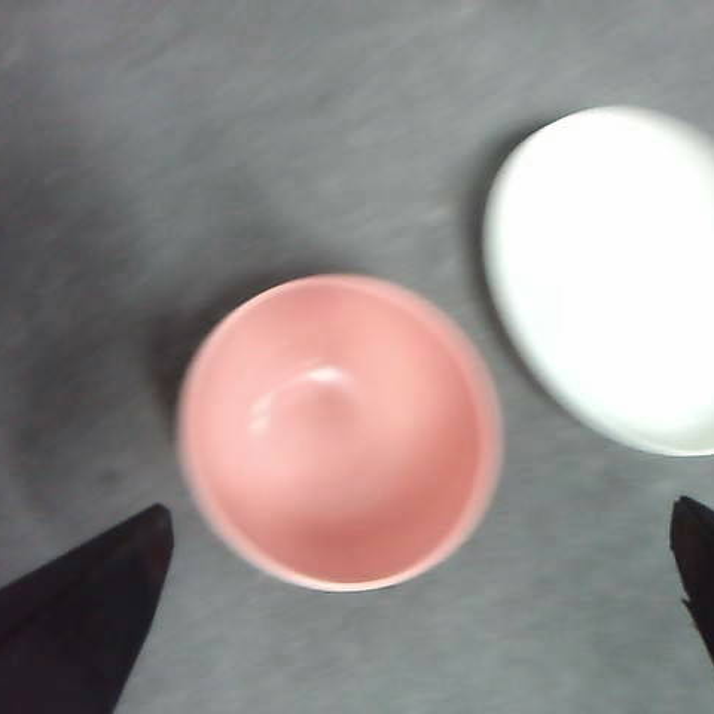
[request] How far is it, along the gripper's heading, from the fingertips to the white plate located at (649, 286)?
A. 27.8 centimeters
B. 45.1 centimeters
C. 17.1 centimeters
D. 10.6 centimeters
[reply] A
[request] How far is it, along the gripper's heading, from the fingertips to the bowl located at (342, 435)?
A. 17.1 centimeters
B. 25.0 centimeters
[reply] A
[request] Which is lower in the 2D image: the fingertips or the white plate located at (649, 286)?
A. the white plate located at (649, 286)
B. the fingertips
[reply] B
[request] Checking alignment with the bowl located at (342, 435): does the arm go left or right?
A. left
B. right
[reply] A
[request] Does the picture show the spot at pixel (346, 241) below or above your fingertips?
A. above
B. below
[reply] A
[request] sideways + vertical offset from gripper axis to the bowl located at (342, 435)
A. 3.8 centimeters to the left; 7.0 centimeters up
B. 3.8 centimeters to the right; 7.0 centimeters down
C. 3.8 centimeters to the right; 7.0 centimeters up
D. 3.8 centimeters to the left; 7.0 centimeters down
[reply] D
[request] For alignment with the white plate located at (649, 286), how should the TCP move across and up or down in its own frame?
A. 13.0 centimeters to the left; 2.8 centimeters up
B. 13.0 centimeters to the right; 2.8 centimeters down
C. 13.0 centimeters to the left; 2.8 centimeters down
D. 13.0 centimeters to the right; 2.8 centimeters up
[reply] B
